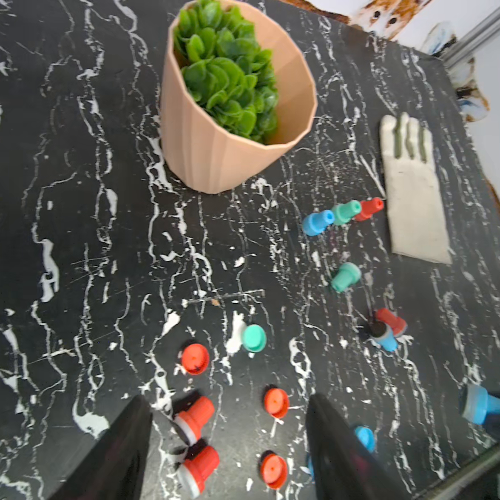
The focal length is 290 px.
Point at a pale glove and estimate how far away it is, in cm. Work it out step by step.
Position in the image: (417, 227)
Endpoints: (403, 113), (422, 259)
Span in pixels = √((422 − 403)² + (259 − 113)²) = 147 px
True span ≈ 24.2 cm
Distance = focal length × true span ÷ span in pixels = 290 × 24.2 ÷ 147 = 47.7 cm
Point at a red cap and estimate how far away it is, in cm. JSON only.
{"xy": [273, 466], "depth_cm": 28.2}
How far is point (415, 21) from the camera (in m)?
0.584
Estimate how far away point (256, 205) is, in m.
0.351
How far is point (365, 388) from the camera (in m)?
0.352
